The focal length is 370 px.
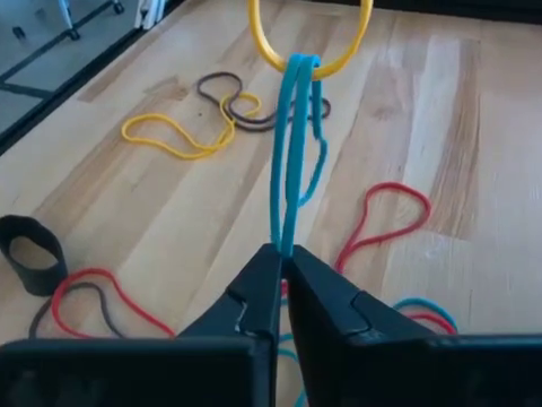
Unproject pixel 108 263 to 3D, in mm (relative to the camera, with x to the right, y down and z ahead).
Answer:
(-89, 33, 198)

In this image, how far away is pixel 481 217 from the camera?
0.213 meters

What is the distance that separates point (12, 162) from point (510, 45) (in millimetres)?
423

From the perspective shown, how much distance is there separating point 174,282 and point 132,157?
0.106 m

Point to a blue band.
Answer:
[294, 158]

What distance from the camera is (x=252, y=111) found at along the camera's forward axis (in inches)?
11.13

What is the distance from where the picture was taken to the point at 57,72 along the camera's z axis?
6.335 ft

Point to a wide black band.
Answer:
(29,249)

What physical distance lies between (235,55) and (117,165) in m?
0.160

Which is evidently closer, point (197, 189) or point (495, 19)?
point (197, 189)

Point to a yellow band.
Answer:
(308,41)

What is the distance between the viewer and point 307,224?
0.213m

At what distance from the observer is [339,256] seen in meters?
0.198

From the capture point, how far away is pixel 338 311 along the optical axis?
2.67 inches

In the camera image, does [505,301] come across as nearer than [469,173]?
Yes

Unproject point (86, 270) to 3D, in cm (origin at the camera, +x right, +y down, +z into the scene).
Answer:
(-9.9, 3.6, 19.3)

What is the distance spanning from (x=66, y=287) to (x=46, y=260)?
24mm

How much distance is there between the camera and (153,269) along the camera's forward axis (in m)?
0.195

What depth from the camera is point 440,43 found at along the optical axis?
0.343m

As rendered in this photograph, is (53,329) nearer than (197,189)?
Yes
